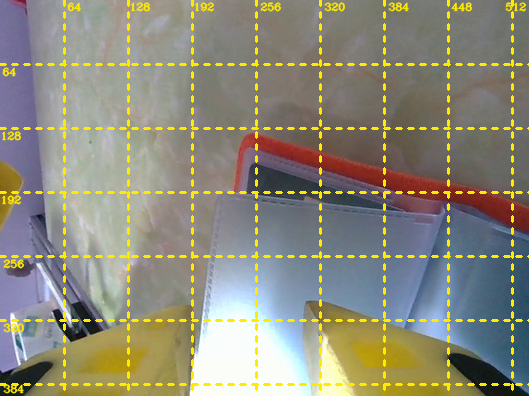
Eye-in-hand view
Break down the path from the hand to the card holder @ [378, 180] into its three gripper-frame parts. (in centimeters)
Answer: 3.9 cm to the right; 2.7 cm up; 2.8 cm forward.
